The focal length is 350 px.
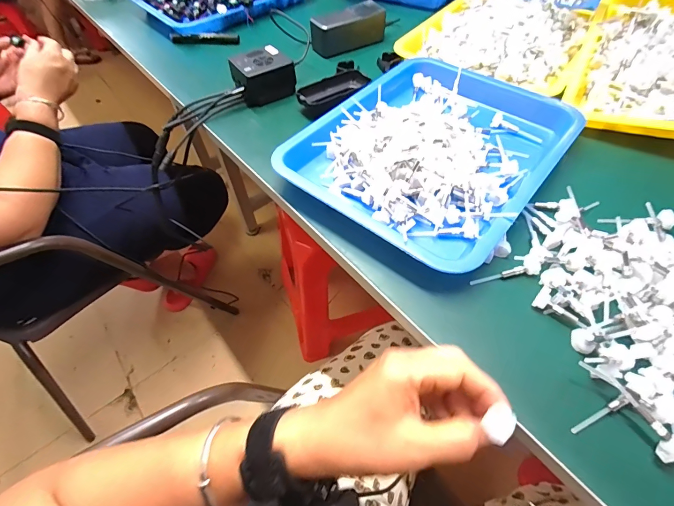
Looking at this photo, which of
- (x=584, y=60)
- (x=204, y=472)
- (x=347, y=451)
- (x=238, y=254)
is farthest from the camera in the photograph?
(x=238, y=254)

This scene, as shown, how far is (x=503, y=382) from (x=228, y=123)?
47.5 cm

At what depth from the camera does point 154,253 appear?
0.80m

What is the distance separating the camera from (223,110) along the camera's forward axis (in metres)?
0.51

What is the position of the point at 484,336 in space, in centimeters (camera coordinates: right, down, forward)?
(13.0, 7.3, 30.5)

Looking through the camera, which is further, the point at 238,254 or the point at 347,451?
the point at 238,254

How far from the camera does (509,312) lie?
1.039 feet

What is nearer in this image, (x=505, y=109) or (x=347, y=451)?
(x=347, y=451)

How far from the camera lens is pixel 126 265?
2.528 feet

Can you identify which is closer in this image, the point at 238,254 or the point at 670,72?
the point at 670,72

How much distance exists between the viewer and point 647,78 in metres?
0.45

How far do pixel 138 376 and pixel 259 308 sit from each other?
0.41 metres

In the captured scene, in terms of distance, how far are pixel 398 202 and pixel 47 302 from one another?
724 mm

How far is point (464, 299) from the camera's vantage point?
0.33 m

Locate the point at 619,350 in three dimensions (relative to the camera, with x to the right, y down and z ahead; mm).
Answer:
(226, 78, 278)

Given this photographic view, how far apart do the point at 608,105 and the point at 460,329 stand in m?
0.40

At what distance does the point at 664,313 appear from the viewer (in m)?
0.29

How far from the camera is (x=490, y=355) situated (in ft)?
0.97

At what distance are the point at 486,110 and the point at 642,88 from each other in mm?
202

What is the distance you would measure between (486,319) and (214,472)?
248mm

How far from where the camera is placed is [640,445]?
0.810 feet

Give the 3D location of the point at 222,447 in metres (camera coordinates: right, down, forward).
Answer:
(-0.079, 0.135, 0.241)

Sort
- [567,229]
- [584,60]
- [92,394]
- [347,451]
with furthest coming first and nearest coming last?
[92,394], [584,60], [567,229], [347,451]
